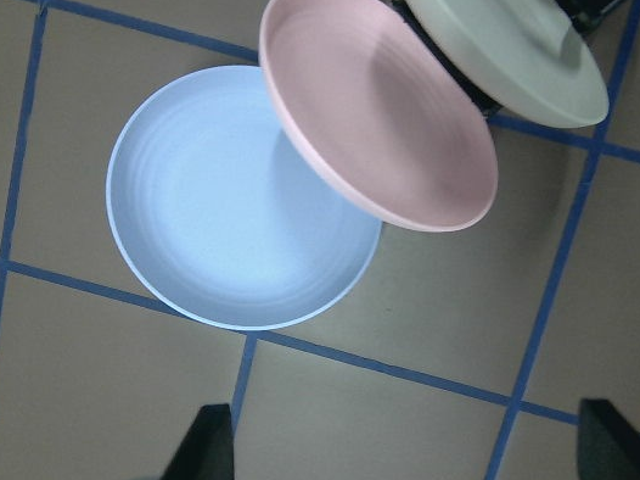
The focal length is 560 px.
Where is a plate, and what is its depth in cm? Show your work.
Pixel: (228, 227)
Edge pixels: (143, 103), (311, 315)
Apparent span = √((311 − 143)² + (315 − 103)²) = 270 px
Real span ≈ 19.6 cm
Distance = focal length × real span / apparent span = 560 × 19.6 / 270 = 40.7 cm
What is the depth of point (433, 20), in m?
0.302
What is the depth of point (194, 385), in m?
0.526
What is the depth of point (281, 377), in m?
0.520
